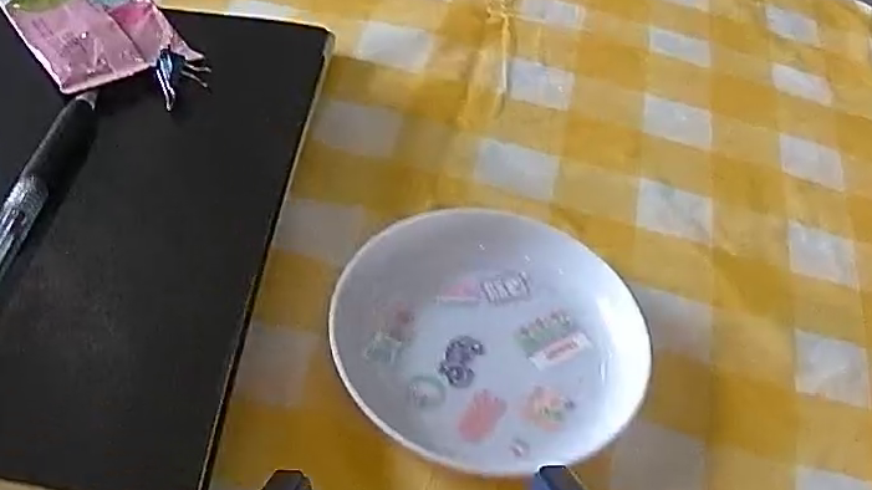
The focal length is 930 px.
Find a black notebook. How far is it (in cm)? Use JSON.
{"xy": [64, 261], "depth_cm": 25.6}
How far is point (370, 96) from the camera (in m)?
0.357
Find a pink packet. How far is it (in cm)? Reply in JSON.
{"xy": [76, 19], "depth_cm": 32.2}
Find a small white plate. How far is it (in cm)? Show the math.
Location: (493, 338)
Opposite edges: (335, 287), (643, 399)
Size in the image = √((643 - 335)² + (399 - 287)²) = 328 px
Real size ≈ 9.7 cm
Depth = focal length × real size / size in the image = 930 × 9.7 / 328 = 27.5 cm
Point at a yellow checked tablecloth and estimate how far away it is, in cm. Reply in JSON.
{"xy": [860, 187], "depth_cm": 36.4}
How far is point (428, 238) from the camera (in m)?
0.295
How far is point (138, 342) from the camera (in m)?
0.242
